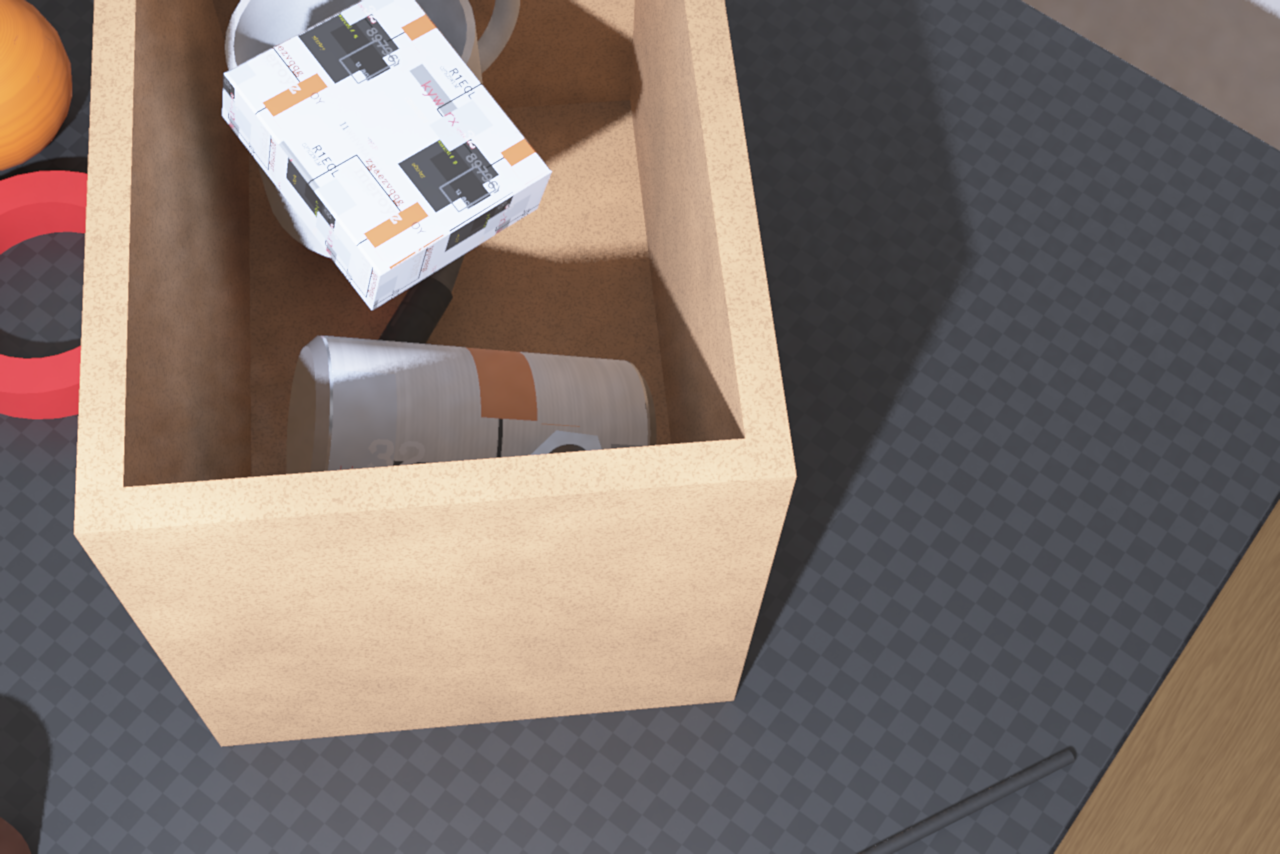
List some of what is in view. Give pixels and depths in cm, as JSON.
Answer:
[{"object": "box", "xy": [384, 144], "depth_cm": 58.4}]

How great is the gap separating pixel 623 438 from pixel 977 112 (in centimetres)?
29.8

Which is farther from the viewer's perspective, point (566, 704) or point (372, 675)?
point (566, 704)

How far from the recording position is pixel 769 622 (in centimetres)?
70.9

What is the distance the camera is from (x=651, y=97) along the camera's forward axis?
2.315 ft

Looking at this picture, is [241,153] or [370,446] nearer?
[370,446]

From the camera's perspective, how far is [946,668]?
0.70m

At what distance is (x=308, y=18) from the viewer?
2.253 ft

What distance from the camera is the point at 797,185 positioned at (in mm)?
799

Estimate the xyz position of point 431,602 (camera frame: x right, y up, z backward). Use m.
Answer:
(-0.066, -0.056, -0.559)

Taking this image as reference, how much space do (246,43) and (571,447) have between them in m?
0.20

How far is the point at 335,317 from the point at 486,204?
193 mm

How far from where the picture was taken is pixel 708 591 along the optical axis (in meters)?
0.58

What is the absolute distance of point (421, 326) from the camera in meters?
0.74

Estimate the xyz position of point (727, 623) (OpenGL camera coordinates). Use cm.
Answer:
(3.0, -6.8, -60.7)

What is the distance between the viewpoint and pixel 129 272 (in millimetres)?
518

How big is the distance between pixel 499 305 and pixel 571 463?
10.99 inches

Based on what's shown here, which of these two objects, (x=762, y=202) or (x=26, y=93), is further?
(x=762, y=202)
